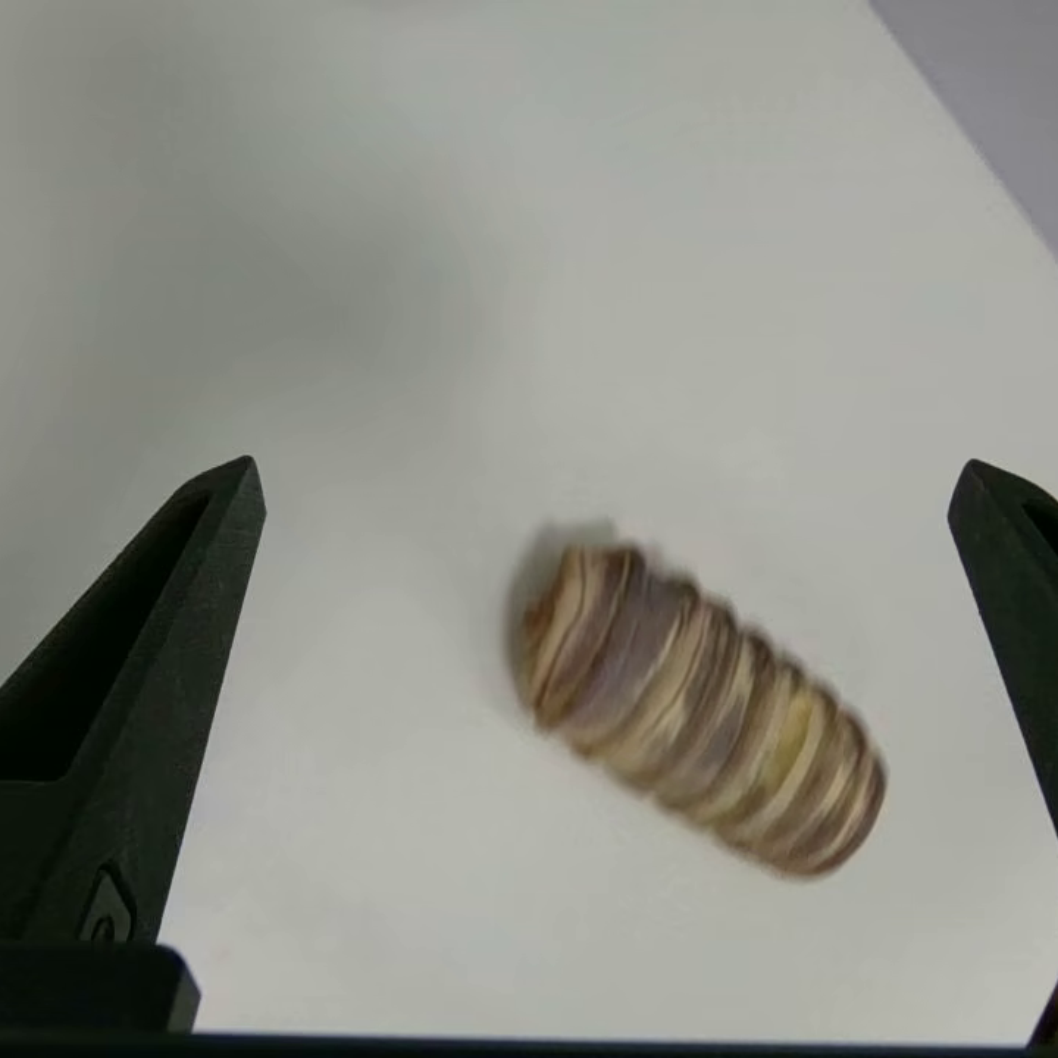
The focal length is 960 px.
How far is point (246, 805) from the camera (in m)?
0.29
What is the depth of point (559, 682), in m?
0.30
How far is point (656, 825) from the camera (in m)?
0.35
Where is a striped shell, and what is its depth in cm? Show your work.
Pixel: (698, 710)
Endpoints: (641, 793), (757, 629)
Span in the image = √((757 - 641)² + (793 - 629)²) = 201 px
Actual span ≈ 6.9 cm
Depth = focal length · actual span / span in the image = 960 · 6.9 / 201 = 33.0 cm
